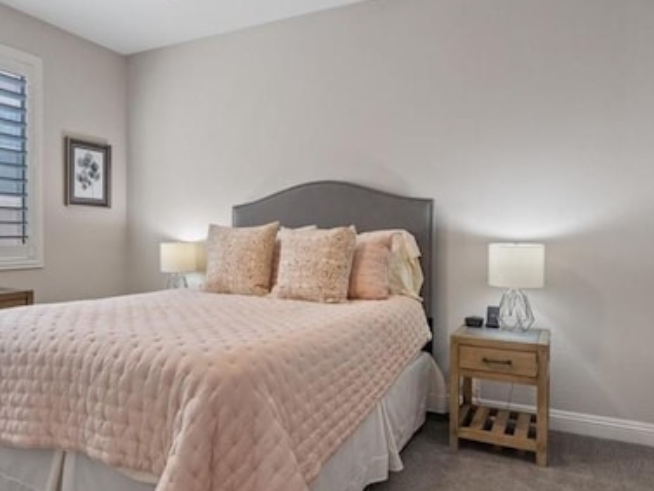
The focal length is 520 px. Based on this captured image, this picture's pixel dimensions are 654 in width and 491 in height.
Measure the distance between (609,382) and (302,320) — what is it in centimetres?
192

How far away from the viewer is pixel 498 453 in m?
2.79

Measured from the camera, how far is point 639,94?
299 cm

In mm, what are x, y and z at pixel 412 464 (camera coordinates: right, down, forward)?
(410, 1085, 2634)

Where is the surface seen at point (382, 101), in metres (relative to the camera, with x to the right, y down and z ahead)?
(0.36, -0.99, 3.58)

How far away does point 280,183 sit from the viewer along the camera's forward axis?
3.92 metres

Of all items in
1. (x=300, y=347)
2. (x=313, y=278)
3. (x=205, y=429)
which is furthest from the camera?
(x=313, y=278)

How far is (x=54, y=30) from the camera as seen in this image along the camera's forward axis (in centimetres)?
386

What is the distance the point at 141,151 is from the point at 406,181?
245 cm

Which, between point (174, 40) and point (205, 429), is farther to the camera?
point (174, 40)

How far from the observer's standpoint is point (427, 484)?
7.91 feet

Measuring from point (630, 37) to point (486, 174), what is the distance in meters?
1.02

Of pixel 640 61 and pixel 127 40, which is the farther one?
pixel 127 40

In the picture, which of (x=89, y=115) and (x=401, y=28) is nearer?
(x=401, y=28)

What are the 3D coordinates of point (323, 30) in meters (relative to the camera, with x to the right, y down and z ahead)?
(-0.04, -1.56, 3.74)

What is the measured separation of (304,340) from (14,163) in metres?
2.94

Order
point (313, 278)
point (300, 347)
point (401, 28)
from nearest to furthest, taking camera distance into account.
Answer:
point (300, 347), point (313, 278), point (401, 28)

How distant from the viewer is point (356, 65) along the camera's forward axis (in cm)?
365

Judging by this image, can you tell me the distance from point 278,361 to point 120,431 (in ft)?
1.78

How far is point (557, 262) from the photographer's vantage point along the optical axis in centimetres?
316

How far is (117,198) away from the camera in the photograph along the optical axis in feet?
14.7

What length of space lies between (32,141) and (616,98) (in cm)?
387

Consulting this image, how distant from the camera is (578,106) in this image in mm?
3109
